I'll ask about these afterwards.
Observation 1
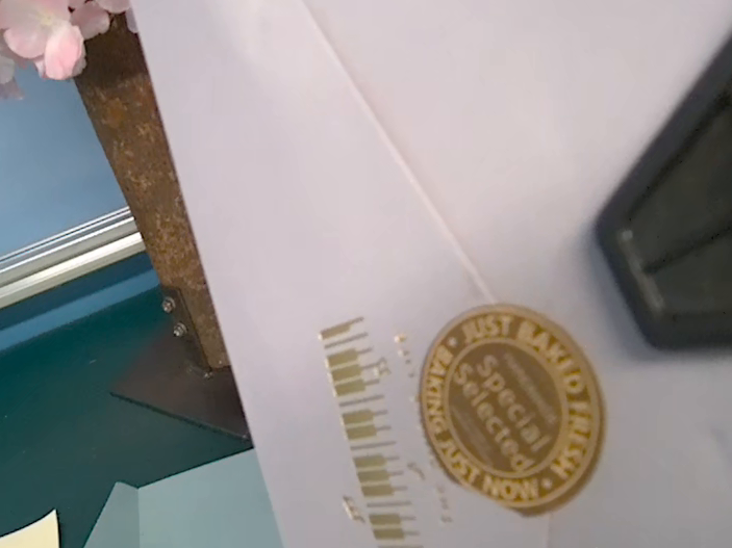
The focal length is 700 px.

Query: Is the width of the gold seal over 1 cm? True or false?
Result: True.
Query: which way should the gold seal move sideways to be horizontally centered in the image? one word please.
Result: Left.
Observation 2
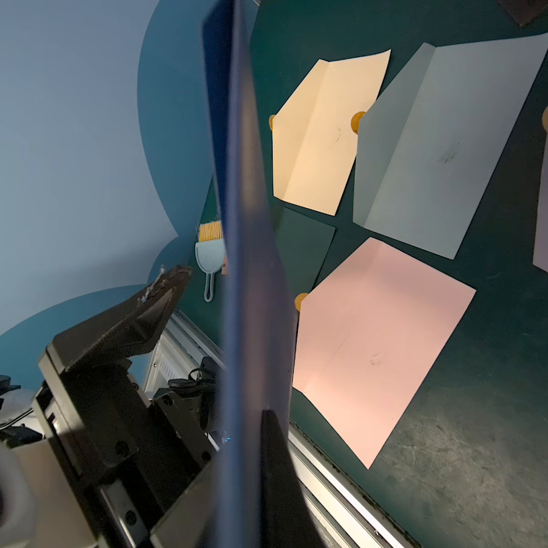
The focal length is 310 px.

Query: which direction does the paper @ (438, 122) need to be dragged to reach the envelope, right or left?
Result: Left.
